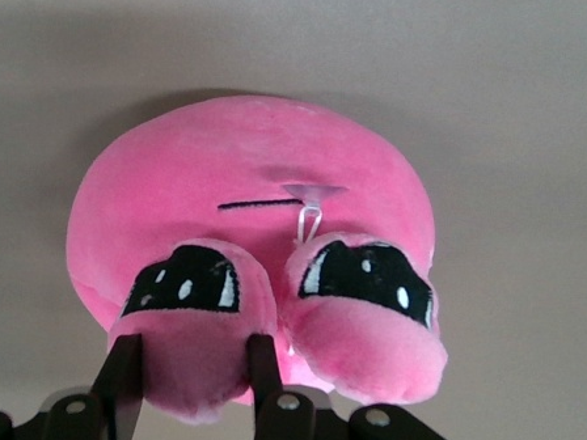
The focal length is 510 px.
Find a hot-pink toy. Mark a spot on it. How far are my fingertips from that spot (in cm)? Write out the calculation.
Where the fingertips would meet: at (193, 362), depth ≈ 16.4 cm
Hot-pink toy: at (237, 218), depth ≈ 19.4 cm
Forward = object depth − fingertip depth = 19.4 − 16.4 = 3.0 cm
Right of the fingertips ≈ 1.5 cm
Down from the fingertips ≈ -4.4 cm
Distance = √(forward² + right² + down²) = √(3.0² + 1.5² + (-4.4)²) = 5.5 cm
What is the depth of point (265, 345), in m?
0.148
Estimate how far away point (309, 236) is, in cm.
18.9
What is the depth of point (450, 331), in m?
0.364
